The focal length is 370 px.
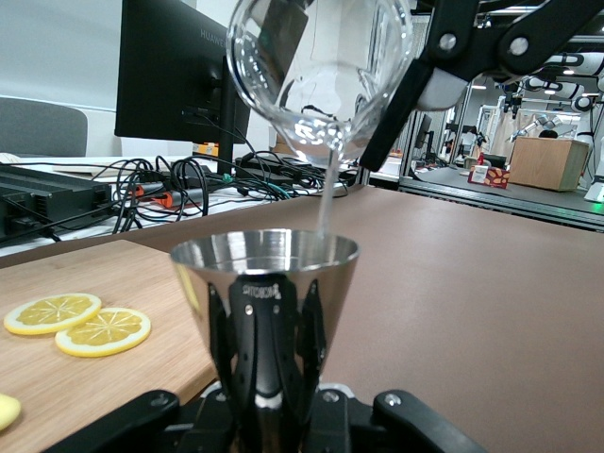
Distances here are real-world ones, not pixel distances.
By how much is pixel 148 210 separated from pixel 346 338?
470mm

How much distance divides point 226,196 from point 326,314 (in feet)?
2.634

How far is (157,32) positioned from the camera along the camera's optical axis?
79.2 centimetres

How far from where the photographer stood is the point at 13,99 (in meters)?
1.630

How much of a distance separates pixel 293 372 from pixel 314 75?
0.222m

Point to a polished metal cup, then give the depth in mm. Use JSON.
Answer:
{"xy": [263, 303], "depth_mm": 84}

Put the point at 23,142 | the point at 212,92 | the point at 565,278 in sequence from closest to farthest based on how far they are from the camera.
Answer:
the point at 565,278, the point at 212,92, the point at 23,142

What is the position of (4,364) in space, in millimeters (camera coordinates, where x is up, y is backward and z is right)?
(-79, -214, -178)

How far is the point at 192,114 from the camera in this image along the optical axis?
95.8 cm

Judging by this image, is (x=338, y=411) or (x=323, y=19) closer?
(x=338, y=411)

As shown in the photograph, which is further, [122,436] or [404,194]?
[404,194]

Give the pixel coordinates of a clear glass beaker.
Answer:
[320, 71]

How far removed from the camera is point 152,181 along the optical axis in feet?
2.451

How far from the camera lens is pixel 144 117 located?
2.698 ft

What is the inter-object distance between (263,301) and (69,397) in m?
0.180

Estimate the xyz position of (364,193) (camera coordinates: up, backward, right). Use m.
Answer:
(0.119, -1.181, 0.190)

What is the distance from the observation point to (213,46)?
96.8cm

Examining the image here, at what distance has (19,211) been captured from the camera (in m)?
0.443

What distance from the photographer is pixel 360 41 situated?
249mm
